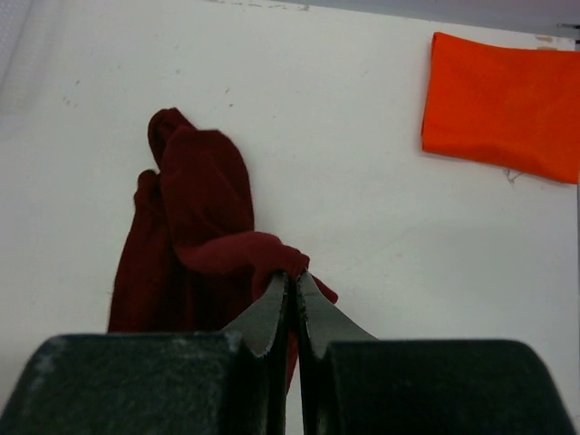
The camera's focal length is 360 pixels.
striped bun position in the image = Not in this picture
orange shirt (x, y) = (502, 104)
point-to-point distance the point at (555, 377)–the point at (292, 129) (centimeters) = 49.5
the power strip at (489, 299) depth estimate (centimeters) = Not in this picture
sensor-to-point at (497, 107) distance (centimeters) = 51.0
